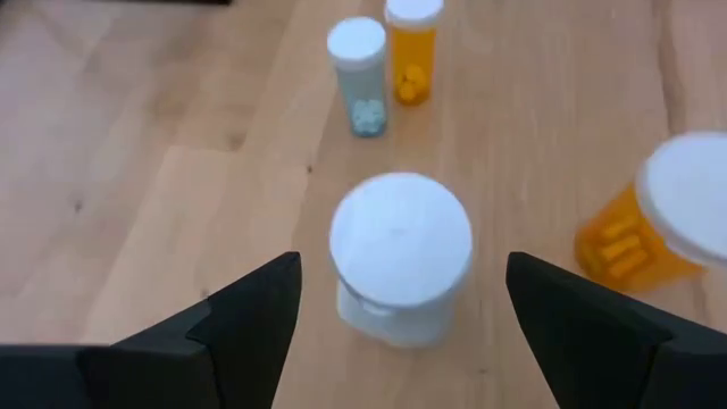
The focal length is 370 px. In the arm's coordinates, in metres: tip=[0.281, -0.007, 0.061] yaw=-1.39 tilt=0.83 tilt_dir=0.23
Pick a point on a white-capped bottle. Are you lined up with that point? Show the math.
White-capped bottle: pixel (400, 256)
Spot straight below the gripper: (400, 272)
Error right in the picture: about 0.000 m
Error up in the picture: about -0.001 m
Picture right, in the arm's axes = (cos(yaw), sin(yaw)) = (cos(-1.39), sin(-1.39)) = (0.180, -0.984)
Picture up, in the arm's axes = (-sin(yaw), cos(yaw)) = (0.984, 0.180)
Move = error right * picture right + error up * picture up = 0.000 * (0.180, -0.984) + (-0.001) * (0.984, 0.180) = (-0.001, 0.000) m
New position = tip + move = (0.281, -0.007) + (-0.001, 0.000) = (0.280, -0.007) m
Distance to move = sqrt((-0.001)^2 + 0.000^2) = 0.001 m
Lined up (within 0.02 m)? 0.001 < 0.02, so yes
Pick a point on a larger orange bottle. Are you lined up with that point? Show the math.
Larger orange bottle: pixel (648, 232)
Spot straight below the gripper: (400, 272)
Error right in the picture: about 0.084 m
Error up in the picture: about 0.015 m
Picture right, in the arm's axes = (cos(yaw), sin(yaw)) = (cos(-1.39), sin(-1.39)) = (0.180, -0.984)
Picture up, in the arm's axes = (-sin(yaw), cos(yaw)) = (0.984, 0.180)
Move = error right * picture right + error up * picture up = 0.084 * (0.180, -0.984) + 0.015 * (0.984, 0.180) = (0.030, -0.080) m
New position = tip + move = (0.281, -0.007) + (0.030, -0.080) = (0.311, -0.087) m
Distance to move = sqrt(0.030^2 + (-0.080)^2) = 0.085 m
Lined up (within 0.02 m)? 0.085 >= 0.02, so no
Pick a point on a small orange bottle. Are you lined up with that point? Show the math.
Small orange bottle: pixel (414, 46)
Spot straight below the gripper: (400, 272)
Error right in the picture: about 0.012 m
Error up in the picture: about 0.117 m
Picture right, in the arm's axes = (cos(yaw), sin(yaw)) = (cos(-1.39), sin(-1.39)) = (0.180, -0.984)
Picture up, in the arm's axes = (-sin(yaw), cos(yaw)) = (0.984, 0.180)
Move = error right * picture right + error up * picture up = 0.012 * (0.180, -0.984) + 0.117 * (0.984, 0.180) = (0.117, 0.009) m
New position = tip + move = (0.281, -0.007) + (0.117, 0.009) = (0.398, 0.002) m
Distance to move = sqrt(0.117^2 + 0.009^2) = 0.117 m
Lined up (within 0.02 m)? 0.117 >= 0.02, so no
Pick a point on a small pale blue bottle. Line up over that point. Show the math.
Small pale blue bottle: pixel (358, 74)
Spot straight below the gripper: (400, 272)
Error right in the picture: about -0.014 m
Error up in the picture: about 0.094 m
Picture right, in the arm's axes = (cos(yaw), sin(yaw)) = (cos(-1.39), sin(-1.39)) = (0.180, -0.984)
Picture up, in the arm's axes = (-sin(yaw), cos(yaw)) = (0.984, 0.180)
Move = error right * picture right + error up * picture up = -0.014 * (0.180, -0.984) + 0.094 * (0.984, 0.180) = (0.090, 0.031) m
New position = tip + move = (0.281, -0.007) + (0.090, 0.031) = (0.371, 0.024) m
Distance to move = sqrt(0.090^2 + 0.031^2) = 0.095 m
Lined up before the move (within 0.02 m)? 0.095 >= 0.02, so no
